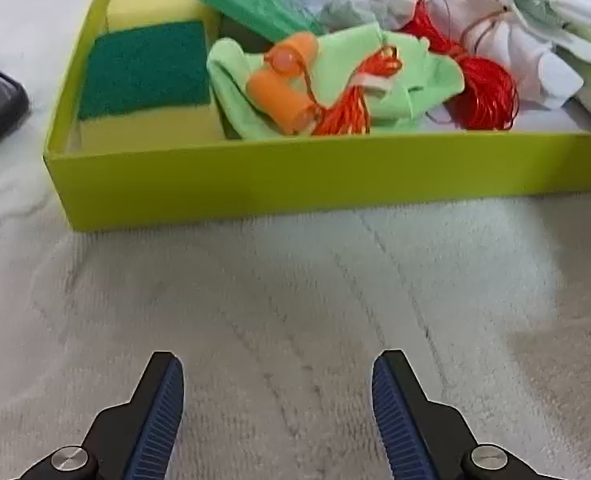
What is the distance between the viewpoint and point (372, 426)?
0.407 feet

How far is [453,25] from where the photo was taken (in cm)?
20.3

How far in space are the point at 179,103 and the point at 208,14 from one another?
0.059m

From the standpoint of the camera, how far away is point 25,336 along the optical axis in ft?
0.428

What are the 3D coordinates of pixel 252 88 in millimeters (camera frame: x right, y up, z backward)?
(-14, 49, -155)

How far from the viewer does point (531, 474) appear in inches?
2.80

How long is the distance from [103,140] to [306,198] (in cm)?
6.8

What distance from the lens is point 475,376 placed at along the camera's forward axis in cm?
13.4

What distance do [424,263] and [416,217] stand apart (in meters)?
0.019

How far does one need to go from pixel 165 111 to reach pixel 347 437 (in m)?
0.113

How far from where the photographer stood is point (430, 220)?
0.549 feet

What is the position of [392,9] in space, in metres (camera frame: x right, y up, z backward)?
(0.043, 0.101, -0.197)

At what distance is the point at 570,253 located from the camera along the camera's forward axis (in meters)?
0.162

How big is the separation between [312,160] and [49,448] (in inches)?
4.32

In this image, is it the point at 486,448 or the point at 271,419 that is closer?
the point at 486,448

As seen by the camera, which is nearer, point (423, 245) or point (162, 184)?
point (162, 184)

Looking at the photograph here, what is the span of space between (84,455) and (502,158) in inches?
5.72

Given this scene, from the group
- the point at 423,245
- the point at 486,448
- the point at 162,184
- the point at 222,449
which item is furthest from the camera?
the point at 423,245

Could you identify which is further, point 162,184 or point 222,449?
point 162,184

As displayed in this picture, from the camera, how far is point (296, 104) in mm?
150

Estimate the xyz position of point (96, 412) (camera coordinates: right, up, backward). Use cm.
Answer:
(-5.3, -4.7, -12.0)

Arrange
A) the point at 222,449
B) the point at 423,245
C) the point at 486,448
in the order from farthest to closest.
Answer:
the point at 423,245 > the point at 222,449 > the point at 486,448

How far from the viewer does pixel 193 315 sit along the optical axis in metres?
0.140
